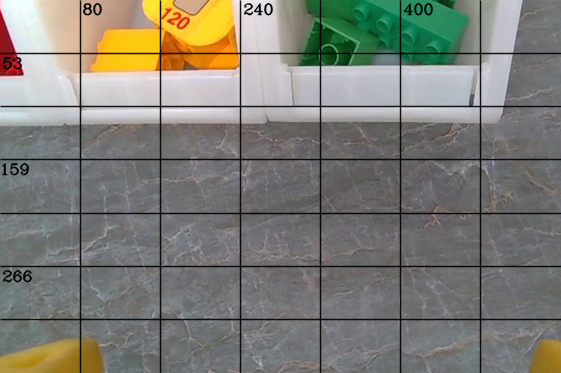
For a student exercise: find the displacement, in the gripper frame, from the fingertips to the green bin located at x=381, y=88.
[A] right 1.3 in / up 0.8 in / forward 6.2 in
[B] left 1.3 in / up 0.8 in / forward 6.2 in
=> A
